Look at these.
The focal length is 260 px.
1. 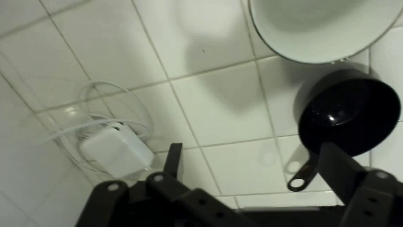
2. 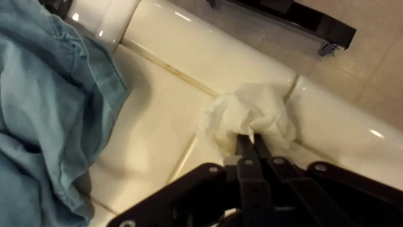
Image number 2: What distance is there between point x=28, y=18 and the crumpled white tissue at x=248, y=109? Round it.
About 0.16 metres apart.
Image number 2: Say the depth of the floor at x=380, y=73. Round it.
Around 1.00 metres.
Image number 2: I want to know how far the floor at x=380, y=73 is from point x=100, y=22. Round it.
Looks like 1.13 metres.
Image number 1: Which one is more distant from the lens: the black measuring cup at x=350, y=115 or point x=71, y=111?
The more distant is point x=71, y=111.
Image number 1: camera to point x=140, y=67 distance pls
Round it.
Point x=140, y=67 sits about 0.33 metres away.
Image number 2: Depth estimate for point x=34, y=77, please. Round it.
Roughly 0.15 metres.
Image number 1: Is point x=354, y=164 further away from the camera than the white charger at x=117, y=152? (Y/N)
N.
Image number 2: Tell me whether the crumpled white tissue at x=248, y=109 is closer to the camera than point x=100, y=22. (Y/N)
Y.
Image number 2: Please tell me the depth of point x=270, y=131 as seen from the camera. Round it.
Maybe 0.16 metres.
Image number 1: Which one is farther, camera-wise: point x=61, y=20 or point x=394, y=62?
Point x=61, y=20 is the more distant one.
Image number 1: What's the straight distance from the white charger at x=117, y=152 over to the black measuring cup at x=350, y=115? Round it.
They're about 0.31 metres apart.
